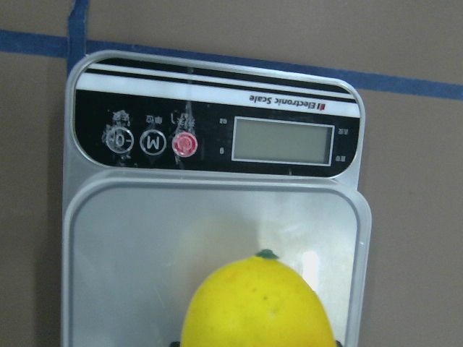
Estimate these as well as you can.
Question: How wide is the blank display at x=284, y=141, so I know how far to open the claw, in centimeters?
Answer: I'd put it at 2.3 cm.

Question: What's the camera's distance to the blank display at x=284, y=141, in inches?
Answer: Depth: 7.2 in.

